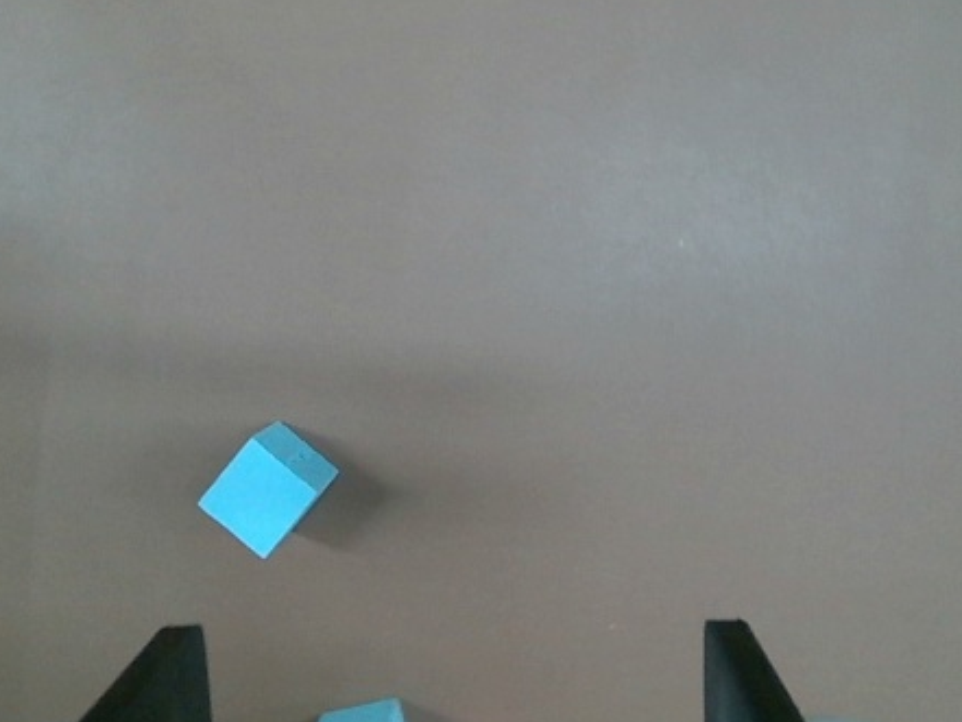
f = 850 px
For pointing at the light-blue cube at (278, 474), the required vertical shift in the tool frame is down.
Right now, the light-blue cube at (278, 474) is 42 centimetres from the gripper tips.
